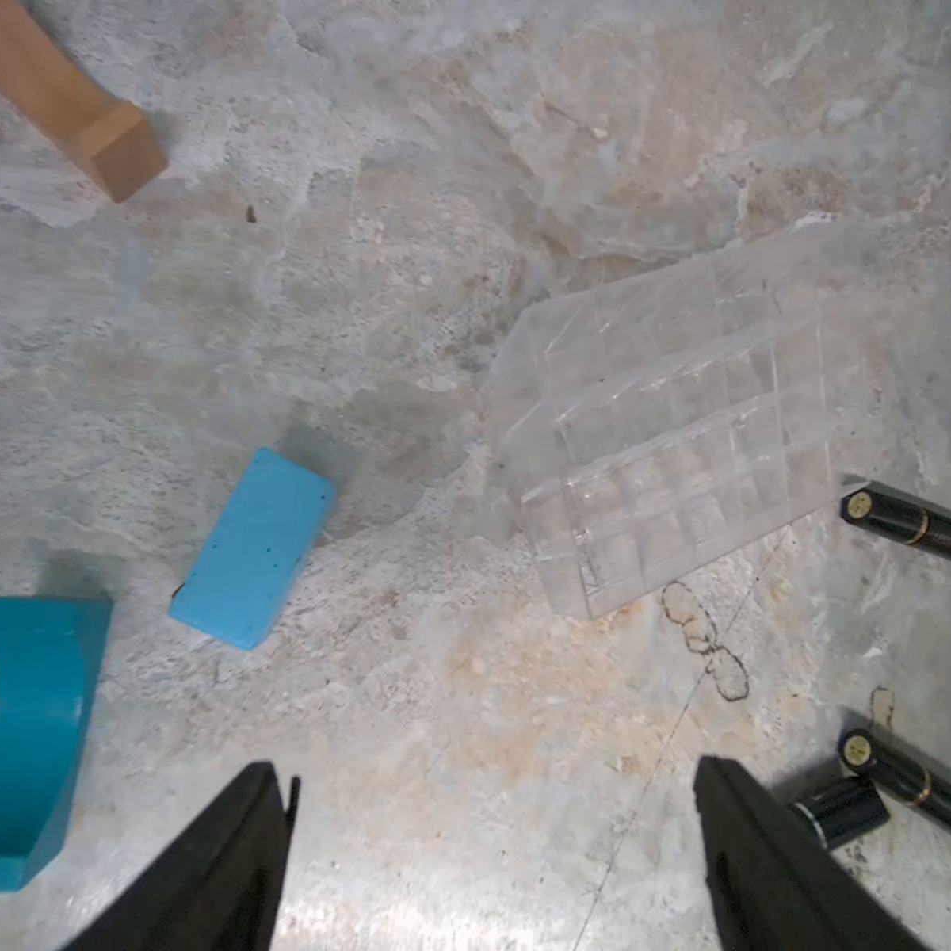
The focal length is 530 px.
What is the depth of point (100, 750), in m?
0.18
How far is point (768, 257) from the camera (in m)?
0.28
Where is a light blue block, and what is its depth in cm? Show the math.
Position in the image: (234, 592)
Edge pixels: (214, 529), (296, 574)
Size in the image = sqrt((296 - 214)^2 + (574 - 529)^2) = 94 px
True size: about 2.9 cm
Depth = focal length * true size / size in the image = 530 * 2.9 / 94 = 16.4 cm
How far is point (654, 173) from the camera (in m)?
0.27
